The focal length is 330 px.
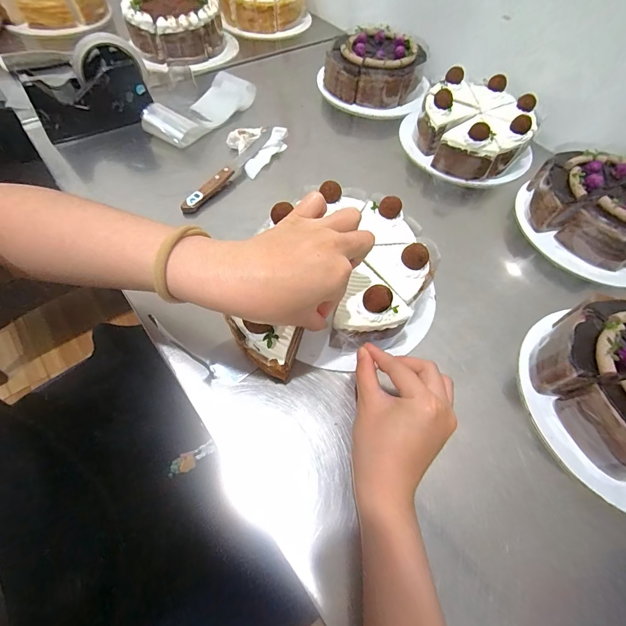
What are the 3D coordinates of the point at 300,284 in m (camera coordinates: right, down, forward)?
(-0.008, -0.019, 0.226)

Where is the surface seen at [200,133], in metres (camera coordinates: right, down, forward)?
(-0.170, -0.270, 0.499)

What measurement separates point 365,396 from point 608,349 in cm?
21.9

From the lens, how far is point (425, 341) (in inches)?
14.09

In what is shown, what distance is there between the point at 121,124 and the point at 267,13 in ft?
1.386

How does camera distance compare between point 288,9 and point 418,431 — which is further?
point 288,9

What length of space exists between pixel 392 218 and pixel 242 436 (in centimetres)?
27.5

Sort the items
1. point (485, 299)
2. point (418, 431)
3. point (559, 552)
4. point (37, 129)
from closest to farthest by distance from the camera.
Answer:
point (418, 431) < point (485, 299) < point (37, 129) < point (559, 552)

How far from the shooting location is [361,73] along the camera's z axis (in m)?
0.542

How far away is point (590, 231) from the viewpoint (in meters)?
0.403

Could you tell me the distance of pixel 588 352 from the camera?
31.0 cm

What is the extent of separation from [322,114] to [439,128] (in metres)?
0.225

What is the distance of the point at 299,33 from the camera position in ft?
2.336

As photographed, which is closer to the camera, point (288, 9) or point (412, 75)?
point (412, 75)

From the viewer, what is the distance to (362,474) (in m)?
0.239

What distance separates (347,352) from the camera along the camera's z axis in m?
0.340

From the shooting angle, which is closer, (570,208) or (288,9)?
(570,208)

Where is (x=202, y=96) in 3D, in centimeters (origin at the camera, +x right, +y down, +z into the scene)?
(-18.6, -36.3, 55.5)

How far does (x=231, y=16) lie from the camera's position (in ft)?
2.237

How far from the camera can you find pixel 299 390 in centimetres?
32.8

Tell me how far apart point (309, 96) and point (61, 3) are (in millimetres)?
511

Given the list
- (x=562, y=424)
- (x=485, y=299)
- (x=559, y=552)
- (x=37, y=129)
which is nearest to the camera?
(x=562, y=424)

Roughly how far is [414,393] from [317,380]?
110 millimetres
